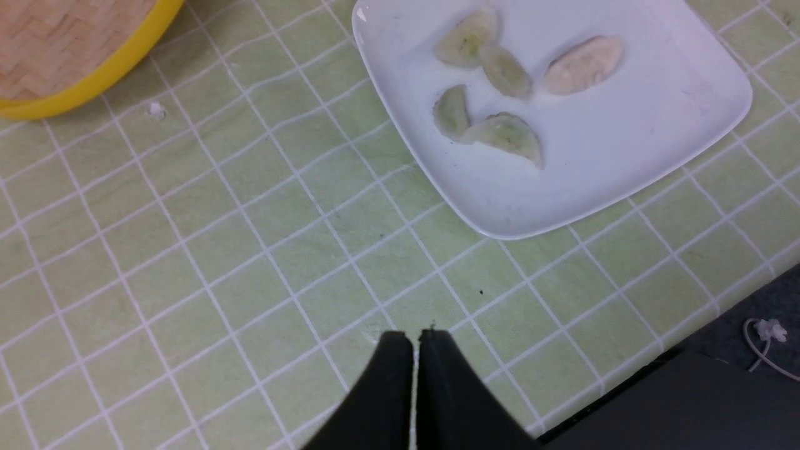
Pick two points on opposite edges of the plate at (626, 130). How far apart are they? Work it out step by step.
True size ~ 24.3 cm
Opposite edges: (392, 119), (741, 119)
Size in the image = 741 - 392 = 349 px
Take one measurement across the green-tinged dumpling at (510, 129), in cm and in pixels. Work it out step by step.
True size ~ 2.5 cm
Opposite edges: (503, 150), (516, 116)
Size in the image = sqrt((516 - 503)**2 + (150 - 116)**2) = 36 px
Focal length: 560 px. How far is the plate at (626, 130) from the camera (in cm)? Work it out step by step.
Distance = focal length * true size / size in the image = 560 * 24.3 / 349 = 39.0 cm
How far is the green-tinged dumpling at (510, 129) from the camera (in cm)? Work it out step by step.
Distance = focal length * true size / size in the image = 560 * 2.5 / 36 = 38.9 cm
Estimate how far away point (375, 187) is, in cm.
41.4
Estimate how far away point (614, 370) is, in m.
0.371
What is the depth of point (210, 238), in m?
0.410
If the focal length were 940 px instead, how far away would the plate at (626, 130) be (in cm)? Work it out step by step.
Distance = focal length * true size / size in the image = 940 * 24.3 / 349 = 65.4 cm
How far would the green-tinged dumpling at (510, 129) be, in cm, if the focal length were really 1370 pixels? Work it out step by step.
Distance = focal length * true size / size in the image = 1370 * 2.5 / 36 = 95.1 cm
